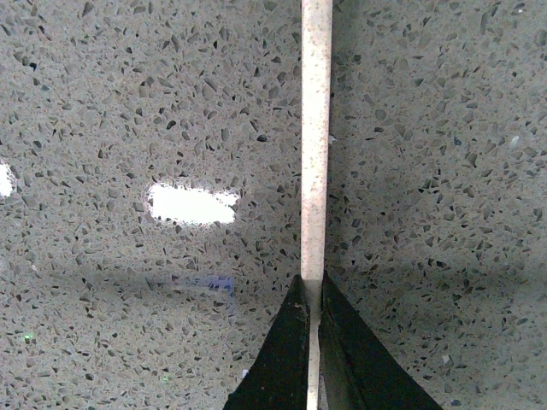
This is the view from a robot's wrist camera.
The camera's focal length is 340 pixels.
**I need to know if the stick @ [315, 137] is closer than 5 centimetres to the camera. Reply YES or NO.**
NO.

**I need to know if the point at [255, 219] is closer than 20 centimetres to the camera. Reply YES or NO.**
YES.

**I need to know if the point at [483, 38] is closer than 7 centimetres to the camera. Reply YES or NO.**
NO.

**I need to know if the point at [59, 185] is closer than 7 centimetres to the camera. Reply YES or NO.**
NO.

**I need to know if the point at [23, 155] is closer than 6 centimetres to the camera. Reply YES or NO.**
NO.

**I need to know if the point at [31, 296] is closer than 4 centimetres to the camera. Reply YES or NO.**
NO.

